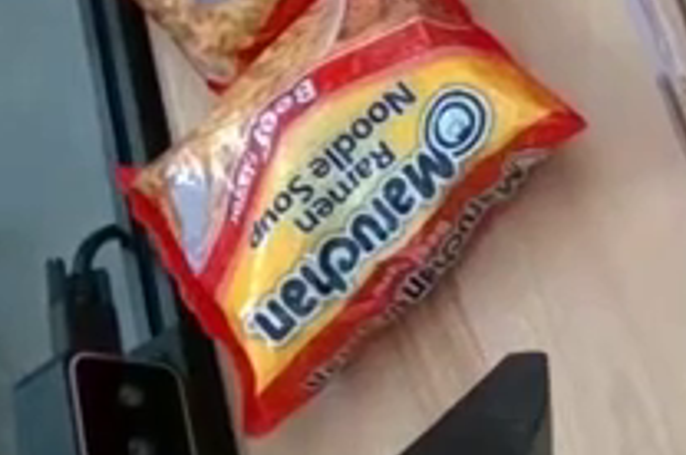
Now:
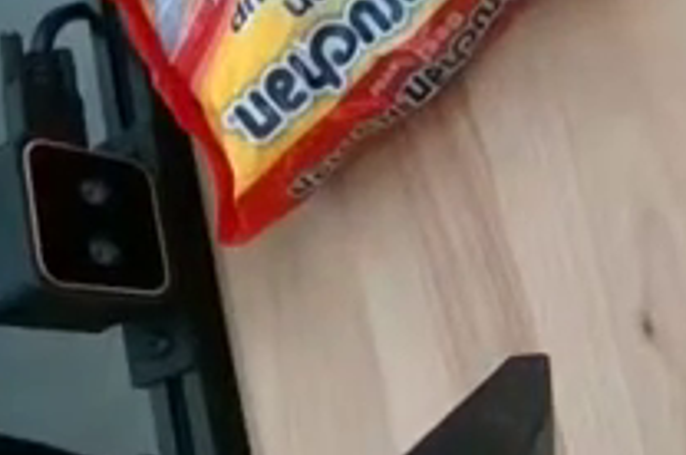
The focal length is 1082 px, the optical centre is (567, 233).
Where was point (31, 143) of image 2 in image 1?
[76, 356]
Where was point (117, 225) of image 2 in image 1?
[151, 425]
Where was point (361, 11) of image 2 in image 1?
[361, 225]
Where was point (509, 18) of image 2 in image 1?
[490, 221]
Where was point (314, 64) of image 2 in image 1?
[323, 272]
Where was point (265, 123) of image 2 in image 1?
[282, 327]
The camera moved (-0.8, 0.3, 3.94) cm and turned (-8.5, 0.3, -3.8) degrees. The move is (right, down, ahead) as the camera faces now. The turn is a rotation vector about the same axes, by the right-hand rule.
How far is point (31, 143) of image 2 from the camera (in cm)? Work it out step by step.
In image 1: (76, 356)
Lens distortion: small
With the camera's turn undone = (76, 356) rotated by (8.5, -0.3, 3.8) degrees = (69, 162)
Shift in x = 69 − 31 = 38 px
Pixels from centre = 69 − 567 = -498 px
Depth = (focal length × move right − pixels from centre × move ahead) / shift = (1082 × (-0.8) − (-498) × 3.94) / 38 = (-865.6 − (-1962.12)) / 38 = 1096.52 / 38 = 28.9 cm
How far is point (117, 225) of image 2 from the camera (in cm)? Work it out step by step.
In image 1: (151, 425)
Lens distortion: small
With the camera's turn undone = (151, 425) rotated by (8.5, -0.3, 3.8) degrees = (144, 235)
Shift in x = 144 − 117 = 27 px
Pixels from centre = 144 − 567 = -423 px
Depth = (focal length × move right − pixels from centre × move ahead) / shift = (1082 × (-0.8) − (-423) × 3.94) / 27 = (-865.6 − (-1666.62)) / 27 = 801.02 / 27 = 29.7 cm
